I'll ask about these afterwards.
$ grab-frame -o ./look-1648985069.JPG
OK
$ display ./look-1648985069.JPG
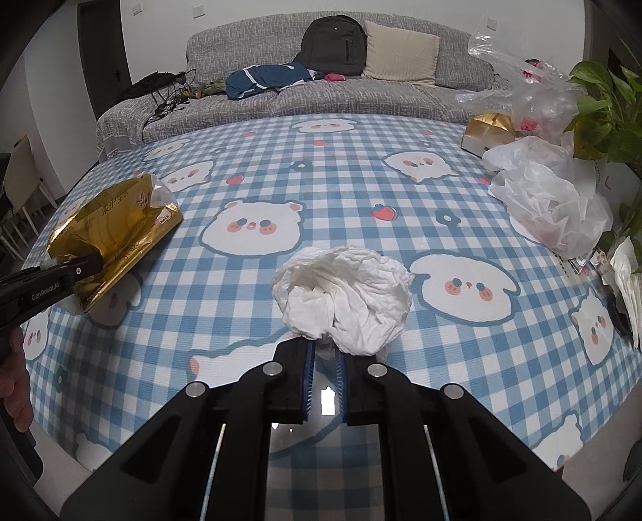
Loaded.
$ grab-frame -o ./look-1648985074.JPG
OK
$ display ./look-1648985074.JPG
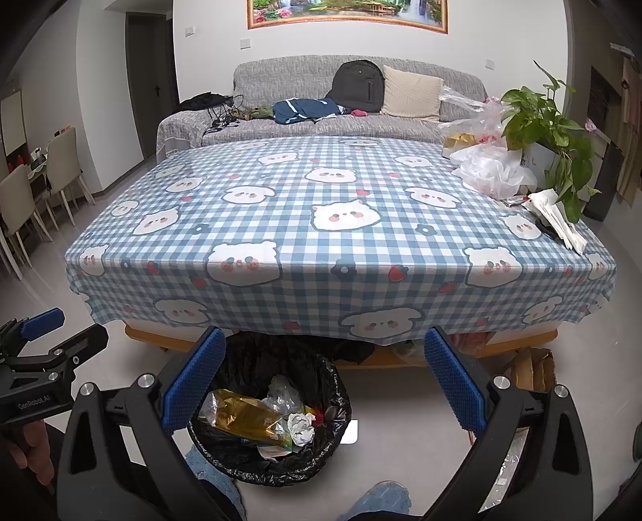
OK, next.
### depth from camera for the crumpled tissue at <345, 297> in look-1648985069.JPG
3.9 in

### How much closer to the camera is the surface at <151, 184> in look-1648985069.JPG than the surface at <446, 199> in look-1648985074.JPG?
7.8 in

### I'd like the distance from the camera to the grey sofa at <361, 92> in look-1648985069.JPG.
30.0 in

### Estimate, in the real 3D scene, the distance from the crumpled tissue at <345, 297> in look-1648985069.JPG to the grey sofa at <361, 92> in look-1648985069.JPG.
36.6 in

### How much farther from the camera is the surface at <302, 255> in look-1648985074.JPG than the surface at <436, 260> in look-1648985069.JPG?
3.8 in

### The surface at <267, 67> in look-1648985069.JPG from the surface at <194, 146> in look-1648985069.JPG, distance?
35.8 in

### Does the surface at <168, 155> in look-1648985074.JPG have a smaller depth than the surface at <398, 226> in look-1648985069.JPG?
no

